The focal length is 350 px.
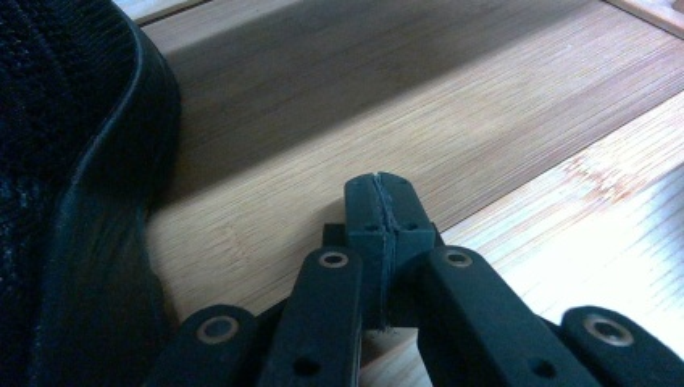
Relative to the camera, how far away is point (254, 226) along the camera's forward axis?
12.2cm

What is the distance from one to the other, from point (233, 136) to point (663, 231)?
154 millimetres

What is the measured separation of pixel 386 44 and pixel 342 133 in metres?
0.057

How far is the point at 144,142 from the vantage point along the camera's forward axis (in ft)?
0.417

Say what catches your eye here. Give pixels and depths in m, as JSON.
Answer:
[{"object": "black shoe", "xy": [71, 200], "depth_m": 0.090}]

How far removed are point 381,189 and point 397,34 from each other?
0.108 m

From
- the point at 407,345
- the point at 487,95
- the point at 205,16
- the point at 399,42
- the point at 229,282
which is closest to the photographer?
the point at 407,345

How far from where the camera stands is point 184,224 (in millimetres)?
125

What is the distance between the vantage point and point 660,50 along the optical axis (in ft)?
0.479

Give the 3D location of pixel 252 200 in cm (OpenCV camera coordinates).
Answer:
(-3.3, 0.2, 12.8)

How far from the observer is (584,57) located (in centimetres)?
14.9

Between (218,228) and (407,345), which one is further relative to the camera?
(218,228)

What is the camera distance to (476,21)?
0.168m

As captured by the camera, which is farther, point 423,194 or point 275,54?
point 275,54

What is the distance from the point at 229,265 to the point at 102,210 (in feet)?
0.132

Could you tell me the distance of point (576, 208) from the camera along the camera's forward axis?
0.114 m

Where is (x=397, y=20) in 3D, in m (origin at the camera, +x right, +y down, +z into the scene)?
(0.028, -0.087, 0.175)

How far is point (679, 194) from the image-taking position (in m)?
0.114
